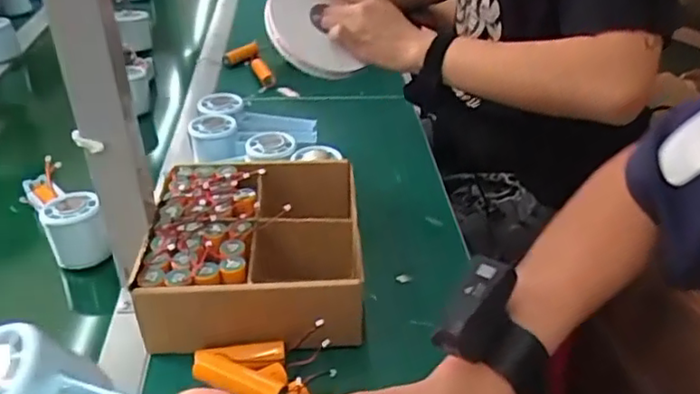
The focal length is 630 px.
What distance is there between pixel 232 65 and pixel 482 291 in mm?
759

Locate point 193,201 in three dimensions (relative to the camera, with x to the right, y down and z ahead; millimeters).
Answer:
(-145, 5, 582)

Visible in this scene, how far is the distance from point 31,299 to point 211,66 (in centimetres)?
77.2

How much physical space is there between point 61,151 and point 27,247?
246mm

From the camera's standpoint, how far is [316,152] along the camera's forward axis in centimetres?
69.4

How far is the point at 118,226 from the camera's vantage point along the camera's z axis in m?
0.625

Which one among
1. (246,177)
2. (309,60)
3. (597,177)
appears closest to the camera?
(597,177)

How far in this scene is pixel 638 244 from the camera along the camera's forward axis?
43.5cm

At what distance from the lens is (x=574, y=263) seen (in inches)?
17.27

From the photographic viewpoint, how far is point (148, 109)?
921mm

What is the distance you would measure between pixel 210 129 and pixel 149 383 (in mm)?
315

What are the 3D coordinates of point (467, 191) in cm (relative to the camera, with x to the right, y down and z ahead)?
(16.5, -0.8, 89.0)

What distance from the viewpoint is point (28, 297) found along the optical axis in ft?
4.692

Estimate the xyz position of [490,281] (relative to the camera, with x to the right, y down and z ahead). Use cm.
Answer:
(9.0, 5.4, 40.6)

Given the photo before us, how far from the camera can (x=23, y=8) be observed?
123.9 cm

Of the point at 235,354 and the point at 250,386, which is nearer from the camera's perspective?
the point at 250,386

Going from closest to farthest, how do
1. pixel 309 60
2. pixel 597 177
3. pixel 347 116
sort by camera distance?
1. pixel 597 177
2. pixel 309 60
3. pixel 347 116

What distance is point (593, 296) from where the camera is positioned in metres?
0.435

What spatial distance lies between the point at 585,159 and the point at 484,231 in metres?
0.449

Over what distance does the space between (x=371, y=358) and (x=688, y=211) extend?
284 millimetres

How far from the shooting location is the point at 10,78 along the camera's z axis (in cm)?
107.2

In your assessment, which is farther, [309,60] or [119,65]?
[119,65]

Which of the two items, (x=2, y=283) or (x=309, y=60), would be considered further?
(x=2, y=283)
